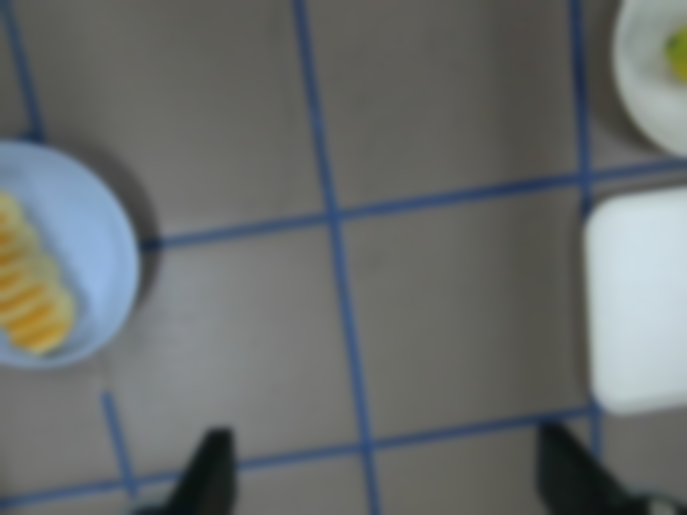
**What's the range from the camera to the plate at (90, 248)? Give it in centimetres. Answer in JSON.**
{"answer_cm": 46.0}

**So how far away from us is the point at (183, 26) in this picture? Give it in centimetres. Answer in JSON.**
{"answer_cm": 42.5}

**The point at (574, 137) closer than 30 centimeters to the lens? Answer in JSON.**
{"answer": false}

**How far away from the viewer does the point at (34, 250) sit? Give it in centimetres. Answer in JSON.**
{"answer_cm": 44.3}

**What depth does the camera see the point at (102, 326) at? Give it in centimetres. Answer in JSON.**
{"answer_cm": 46.3}

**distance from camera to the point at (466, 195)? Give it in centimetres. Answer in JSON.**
{"answer_cm": 46.3}

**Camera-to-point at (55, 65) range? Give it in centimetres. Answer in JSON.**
{"answer_cm": 42.8}

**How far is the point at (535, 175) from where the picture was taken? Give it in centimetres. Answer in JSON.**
{"answer_cm": 46.2}

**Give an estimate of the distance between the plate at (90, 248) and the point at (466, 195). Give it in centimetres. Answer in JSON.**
{"answer_cm": 35.1}

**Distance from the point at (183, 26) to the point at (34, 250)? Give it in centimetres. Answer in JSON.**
{"answer_cm": 23.6}

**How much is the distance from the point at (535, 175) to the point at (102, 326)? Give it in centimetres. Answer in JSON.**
{"answer_cm": 42.5}

